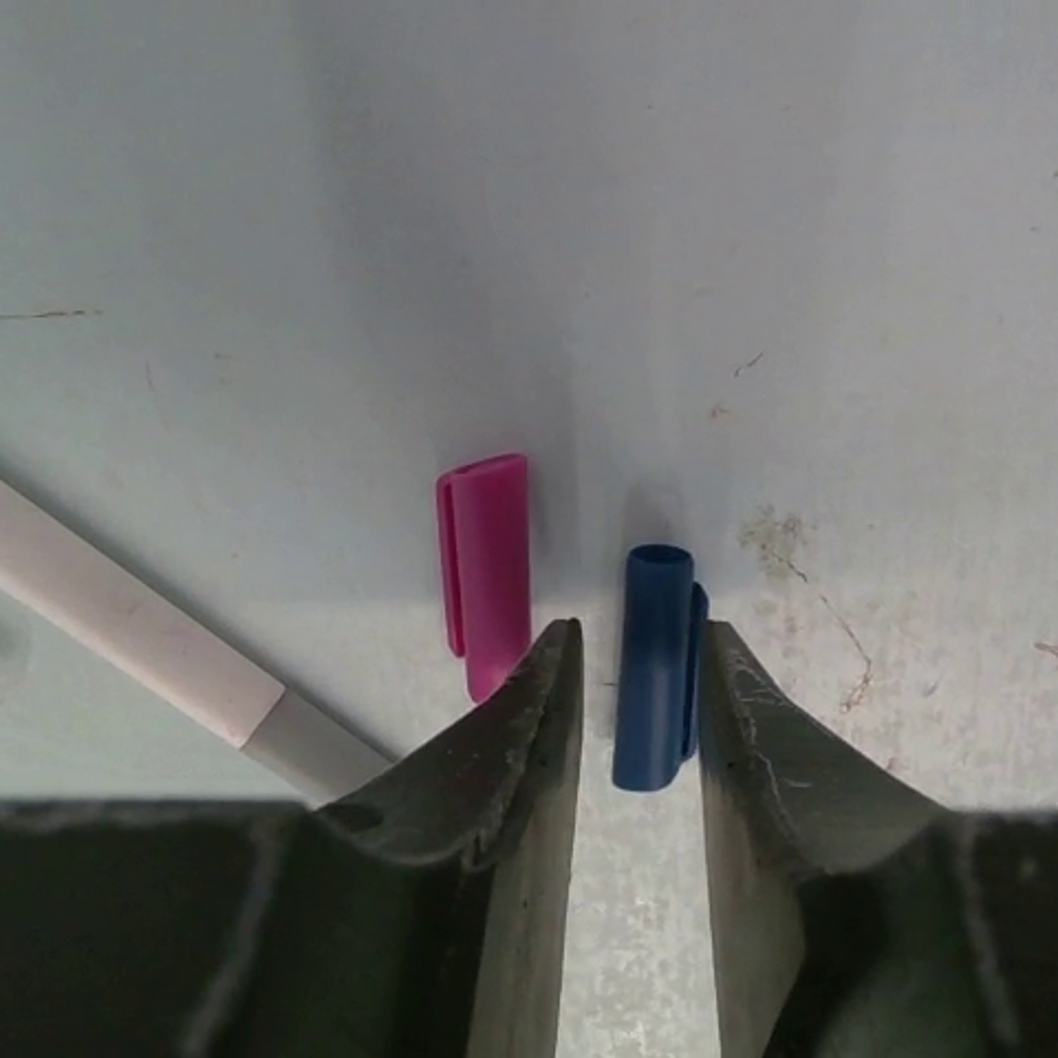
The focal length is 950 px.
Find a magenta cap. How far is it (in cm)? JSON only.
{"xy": [474, 490], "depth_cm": 14.4}
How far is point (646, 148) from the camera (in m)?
0.138
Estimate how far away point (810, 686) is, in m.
0.169
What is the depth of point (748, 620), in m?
0.164
